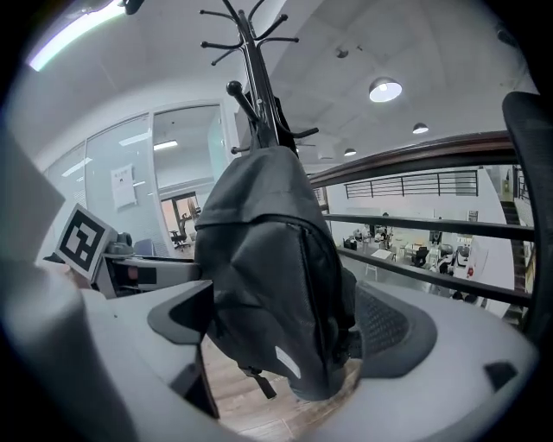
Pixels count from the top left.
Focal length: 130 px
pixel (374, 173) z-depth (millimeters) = 371
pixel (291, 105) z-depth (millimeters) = 2674
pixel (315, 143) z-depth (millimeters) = 3881
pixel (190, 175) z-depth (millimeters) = 3194
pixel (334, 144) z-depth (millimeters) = 4077
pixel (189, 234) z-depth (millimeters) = 3752
